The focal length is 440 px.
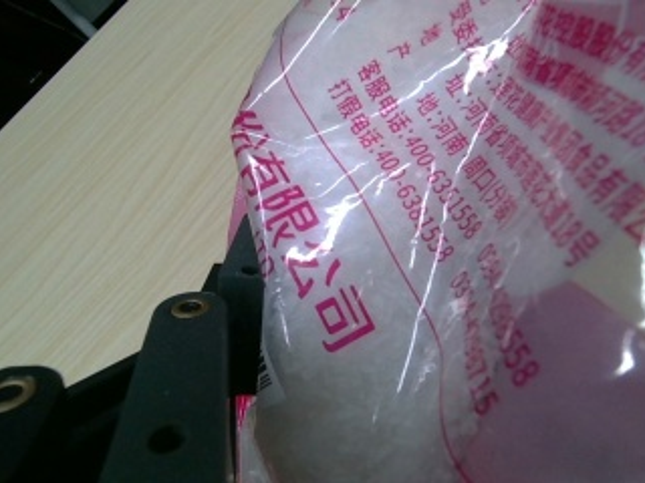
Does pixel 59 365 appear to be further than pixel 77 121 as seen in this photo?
No

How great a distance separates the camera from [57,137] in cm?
36.5

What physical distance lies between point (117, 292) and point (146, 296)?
0.024 m

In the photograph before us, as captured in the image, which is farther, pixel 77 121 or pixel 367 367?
pixel 77 121

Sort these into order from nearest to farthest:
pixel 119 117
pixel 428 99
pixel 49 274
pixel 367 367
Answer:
pixel 367 367 < pixel 428 99 < pixel 49 274 < pixel 119 117

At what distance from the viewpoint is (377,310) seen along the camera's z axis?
0.285ft

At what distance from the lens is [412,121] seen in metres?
0.119

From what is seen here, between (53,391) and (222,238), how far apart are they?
7.28 inches

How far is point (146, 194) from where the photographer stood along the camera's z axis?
0.921 feet

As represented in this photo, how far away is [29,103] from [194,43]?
0.653 ft

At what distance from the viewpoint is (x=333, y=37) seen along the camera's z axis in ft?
0.401

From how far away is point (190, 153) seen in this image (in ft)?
0.918

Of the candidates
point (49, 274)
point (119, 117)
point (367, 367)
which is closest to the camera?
point (367, 367)

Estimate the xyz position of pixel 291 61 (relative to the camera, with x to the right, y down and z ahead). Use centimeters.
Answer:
(-0.9, -5.1, 12.3)

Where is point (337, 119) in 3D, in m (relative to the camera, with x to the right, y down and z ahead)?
(0.004, -0.034, 0.123)

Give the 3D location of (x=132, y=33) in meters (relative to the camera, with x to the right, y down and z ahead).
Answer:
(-0.172, -0.188, 0.394)

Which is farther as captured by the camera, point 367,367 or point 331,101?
point 331,101

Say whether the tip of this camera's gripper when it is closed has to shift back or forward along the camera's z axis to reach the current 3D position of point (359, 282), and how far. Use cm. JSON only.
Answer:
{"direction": "back", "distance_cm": 2.2}

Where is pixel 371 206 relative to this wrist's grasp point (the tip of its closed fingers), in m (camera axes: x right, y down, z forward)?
(0.001, -0.010, -0.009)

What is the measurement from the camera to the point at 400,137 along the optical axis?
11.7 centimetres

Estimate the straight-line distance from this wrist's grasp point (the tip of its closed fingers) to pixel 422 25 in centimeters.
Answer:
6.7

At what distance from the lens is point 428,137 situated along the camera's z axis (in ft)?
0.371

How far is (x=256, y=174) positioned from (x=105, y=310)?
188mm

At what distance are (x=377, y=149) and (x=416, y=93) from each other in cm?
2.3

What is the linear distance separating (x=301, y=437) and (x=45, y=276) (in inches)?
10.72

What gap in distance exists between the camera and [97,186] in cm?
30.8

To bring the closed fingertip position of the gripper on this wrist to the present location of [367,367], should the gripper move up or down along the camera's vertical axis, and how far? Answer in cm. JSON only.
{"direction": "down", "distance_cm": 2.2}
